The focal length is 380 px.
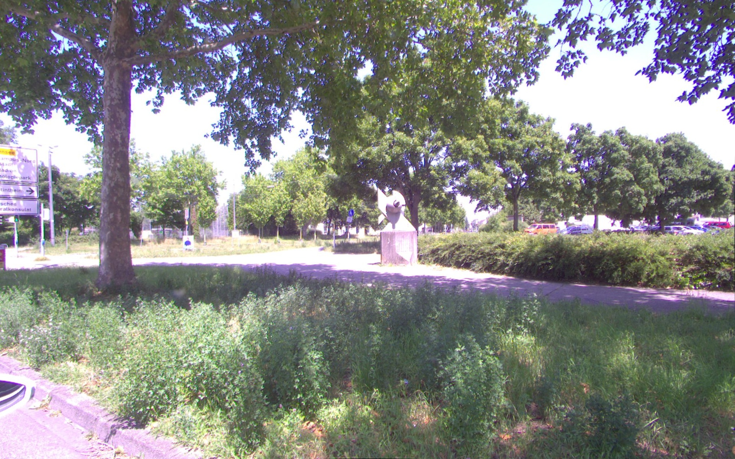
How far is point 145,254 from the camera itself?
2351 centimetres

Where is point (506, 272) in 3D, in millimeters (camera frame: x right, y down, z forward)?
(4481, 1119, 12179)

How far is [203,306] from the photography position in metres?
7.28

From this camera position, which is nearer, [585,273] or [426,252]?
[585,273]

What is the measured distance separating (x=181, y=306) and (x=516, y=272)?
30.7 feet

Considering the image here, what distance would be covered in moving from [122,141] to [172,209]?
2438 inches

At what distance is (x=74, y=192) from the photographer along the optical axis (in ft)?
170

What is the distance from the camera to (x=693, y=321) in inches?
199

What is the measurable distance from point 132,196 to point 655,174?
36.3m

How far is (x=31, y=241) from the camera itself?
5009 centimetres

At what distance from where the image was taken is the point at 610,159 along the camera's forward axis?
1146 inches

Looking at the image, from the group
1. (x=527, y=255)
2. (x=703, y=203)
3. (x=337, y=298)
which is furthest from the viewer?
(x=703, y=203)

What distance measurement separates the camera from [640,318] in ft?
18.4

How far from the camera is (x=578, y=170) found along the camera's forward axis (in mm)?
33389

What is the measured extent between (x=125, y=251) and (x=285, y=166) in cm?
5941

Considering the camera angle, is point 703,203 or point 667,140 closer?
point 703,203

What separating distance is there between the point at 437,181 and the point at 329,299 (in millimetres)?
15705

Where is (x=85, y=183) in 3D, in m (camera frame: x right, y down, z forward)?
(-40.86, -7.46, 54.35)

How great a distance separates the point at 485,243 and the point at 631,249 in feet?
14.5

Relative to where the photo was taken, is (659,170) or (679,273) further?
(659,170)

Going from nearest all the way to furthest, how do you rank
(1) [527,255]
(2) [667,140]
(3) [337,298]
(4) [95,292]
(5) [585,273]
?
(3) [337,298]
(4) [95,292]
(5) [585,273]
(1) [527,255]
(2) [667,140]

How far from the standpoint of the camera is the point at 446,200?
3043cm

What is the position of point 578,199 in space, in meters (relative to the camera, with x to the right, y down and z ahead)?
(17.82, -3.03, 31.80)
